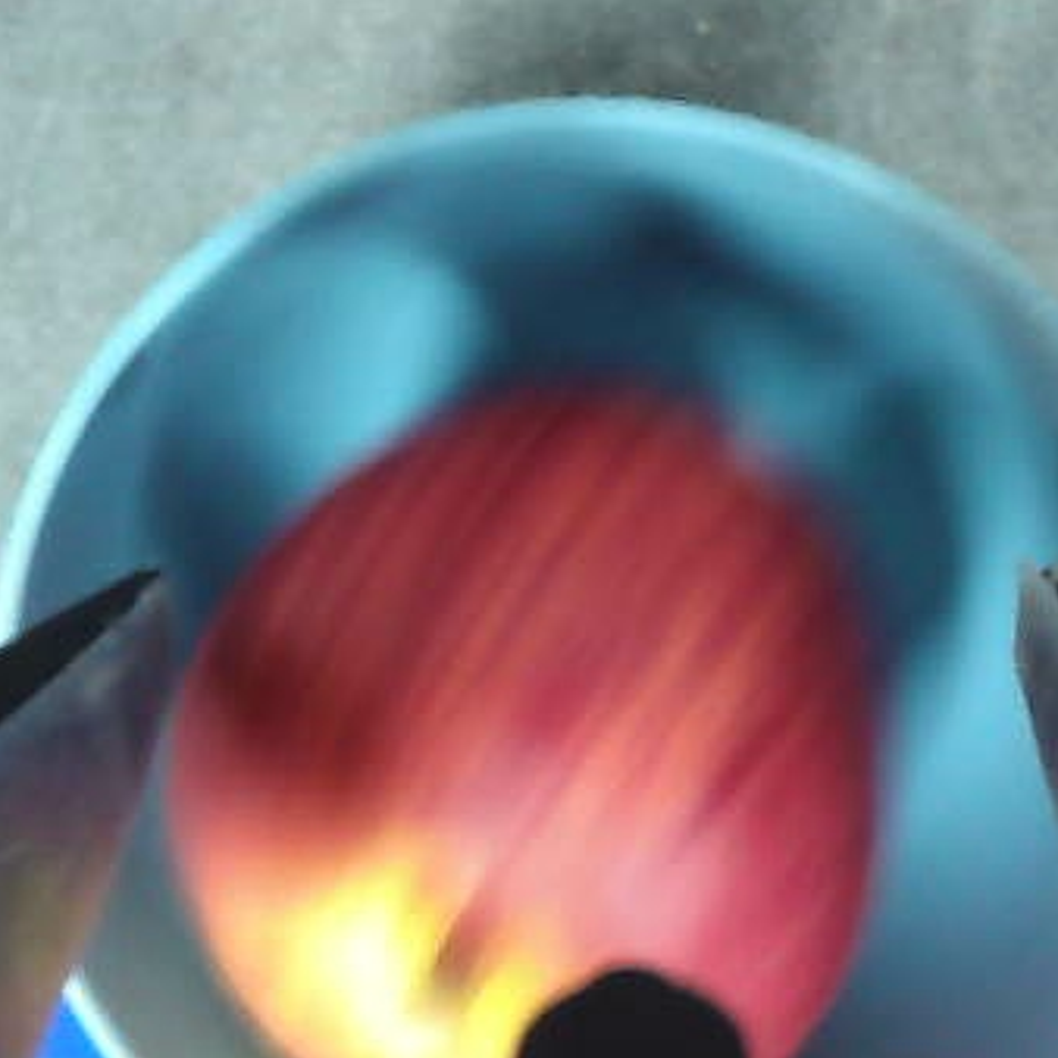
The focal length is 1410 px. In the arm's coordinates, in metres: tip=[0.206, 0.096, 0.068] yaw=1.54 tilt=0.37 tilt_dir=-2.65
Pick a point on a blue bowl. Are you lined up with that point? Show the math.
Blue bowl: pixel (1009, 430)
Going straight down, the gripper lands at: (608, 606)
Gap right in the image ≈ 0.040 m
Gap up in the image ≈ 0.014 m
Image right, in the arm's axes = (cos(yaw), sin(yaw)) = (cos(1.54), sin(1.54)) = (0.031, 1.000)
Image up, in the arm's axes = (-sin(yaw), cos(yaw)) = (-1.000, 0.031)
Move = gap right × image right + gap up × image up = 0.040 × (0.031, 1.000) + 0.014 × (-1.000, 0.031) = (-0.013, 0.040) m
Target = tip + move = (0.206, 0.096) + (-0.013, 0.040) = (0.193, 0.136) m
Distance to move = √((-0.013)² + 0.040²) = 0.042 m
Lined up (within 0.02 m)? 0.042 ≥ 0.02, so no
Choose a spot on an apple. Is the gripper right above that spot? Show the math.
Apple: pixel (521, 734)
Going straight down, the gripper lands at: (608, 606)
Gap right in the image ≈ -0.007 m
Gap up in the image ≈ -0.011 m
Image right, in the arm's axes = (cos(yaw), sin(yaw)) = (cos(1.54), sin(1.54)) = (0.031, 1.000)
Image up, in the arm's axes = (-sin(yaw), cos(yaw)) = (-1.000, 0.031)
Move = gap right × image right + gap up × image up = -0.007 × (0.031, 1.000) + (-0.011) × (-1.000, 0.031) = (0.011, -0.007) m
Target = tip + move = (0.206, 0.096) + (0.011, -0.007) = (0.217, 0.089) m
Distance to move = √(0.011² + (-0.007)²) = 0.013 m
Lined up (within 0.02 m)? 0.013 < 0.02, so yes
